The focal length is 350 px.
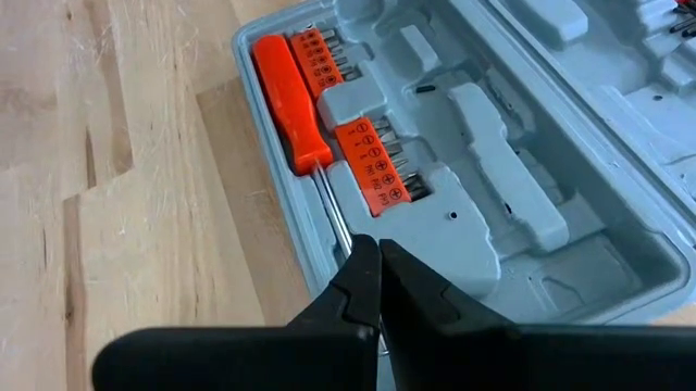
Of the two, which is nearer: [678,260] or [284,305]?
[678,260]

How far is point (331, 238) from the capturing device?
0.141 m

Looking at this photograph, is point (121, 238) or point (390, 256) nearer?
point (390, 256)

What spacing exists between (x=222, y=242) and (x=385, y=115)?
3.92 inches

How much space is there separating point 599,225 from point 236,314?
0.152 metres

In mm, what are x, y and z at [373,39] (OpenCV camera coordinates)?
(15, -91, 204)

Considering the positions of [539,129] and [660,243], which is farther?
[539,129]

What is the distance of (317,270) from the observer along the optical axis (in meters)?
0.129

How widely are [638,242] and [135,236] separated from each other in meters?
0.217

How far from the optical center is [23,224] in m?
0.191

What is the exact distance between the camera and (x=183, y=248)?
0.169 meters

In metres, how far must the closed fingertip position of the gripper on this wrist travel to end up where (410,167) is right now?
0.060

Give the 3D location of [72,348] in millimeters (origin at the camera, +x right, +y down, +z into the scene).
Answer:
(-123, 68, 156)

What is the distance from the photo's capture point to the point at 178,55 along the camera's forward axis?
0.767 ft

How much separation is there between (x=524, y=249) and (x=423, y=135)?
0.226 feet

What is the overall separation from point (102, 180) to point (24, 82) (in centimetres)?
12.6

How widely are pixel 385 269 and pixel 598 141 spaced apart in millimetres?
112

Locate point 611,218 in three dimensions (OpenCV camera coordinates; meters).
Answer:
(0.100, 0.008, 0.132)

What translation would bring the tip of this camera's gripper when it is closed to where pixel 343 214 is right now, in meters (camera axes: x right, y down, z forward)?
(-0.013, -0.011, 0.037)

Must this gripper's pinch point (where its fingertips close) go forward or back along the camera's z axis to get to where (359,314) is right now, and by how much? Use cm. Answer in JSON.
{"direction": "back", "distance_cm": 4.7}

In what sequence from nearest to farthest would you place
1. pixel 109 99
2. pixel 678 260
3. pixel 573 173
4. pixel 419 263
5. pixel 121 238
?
pixel 419 263
pixel 678 260
pixel 573 173
pixel 121 238
pixel 109 99

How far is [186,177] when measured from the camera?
188 mm

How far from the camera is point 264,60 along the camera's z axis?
0.607ft

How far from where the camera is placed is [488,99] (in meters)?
0.161

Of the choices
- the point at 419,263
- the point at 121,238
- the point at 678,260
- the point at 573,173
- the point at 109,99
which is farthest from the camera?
the point at 109,99

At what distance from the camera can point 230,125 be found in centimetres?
19.9

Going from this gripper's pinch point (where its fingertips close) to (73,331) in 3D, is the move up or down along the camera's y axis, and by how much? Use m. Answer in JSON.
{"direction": "down", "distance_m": 0.043}
